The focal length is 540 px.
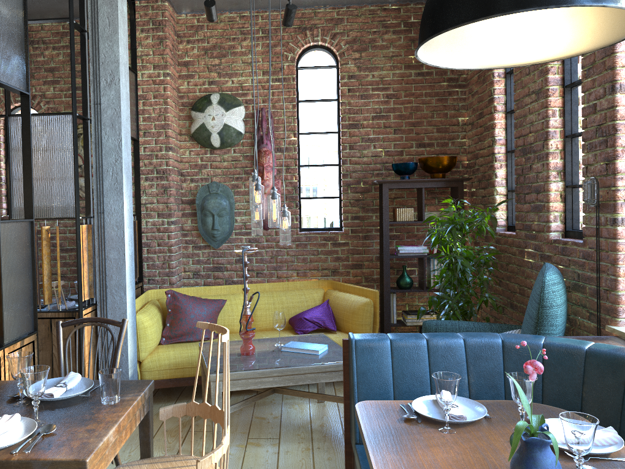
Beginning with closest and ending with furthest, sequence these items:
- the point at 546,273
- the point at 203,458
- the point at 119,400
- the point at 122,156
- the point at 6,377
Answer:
the point at 203,458 → the point at 119,400 → the point at 6,377 → the point at 546,273 → the point at 122,156

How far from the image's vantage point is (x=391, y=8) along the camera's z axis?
16.5 feet

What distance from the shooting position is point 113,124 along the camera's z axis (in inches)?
139

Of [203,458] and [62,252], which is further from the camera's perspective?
[62,252]

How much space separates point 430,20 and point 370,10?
3.99m

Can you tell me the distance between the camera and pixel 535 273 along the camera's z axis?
12.3 feet

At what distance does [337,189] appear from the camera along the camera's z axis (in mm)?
5234

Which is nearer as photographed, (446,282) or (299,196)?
(446,282)

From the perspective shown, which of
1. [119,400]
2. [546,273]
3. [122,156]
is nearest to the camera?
[119,400]

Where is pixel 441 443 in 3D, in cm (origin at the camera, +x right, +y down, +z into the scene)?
(42, 69, 185)

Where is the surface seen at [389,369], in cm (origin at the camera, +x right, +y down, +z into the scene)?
(36, 63, 258)

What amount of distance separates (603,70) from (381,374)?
1.90 meters

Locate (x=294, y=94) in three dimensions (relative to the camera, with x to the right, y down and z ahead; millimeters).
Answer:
(-172, -1320, 5051)

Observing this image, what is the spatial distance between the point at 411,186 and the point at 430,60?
10.5 feet

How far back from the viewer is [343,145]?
5088 millimetres

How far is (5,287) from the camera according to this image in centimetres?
248

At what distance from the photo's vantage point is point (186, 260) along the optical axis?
16.7ft

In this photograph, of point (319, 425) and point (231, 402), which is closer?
point (319, 425)

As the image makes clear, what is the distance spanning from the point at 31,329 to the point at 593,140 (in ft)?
10.3

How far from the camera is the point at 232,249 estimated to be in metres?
5.11

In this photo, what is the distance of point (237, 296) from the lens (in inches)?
188

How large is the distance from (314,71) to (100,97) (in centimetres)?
229

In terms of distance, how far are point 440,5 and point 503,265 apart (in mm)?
3283
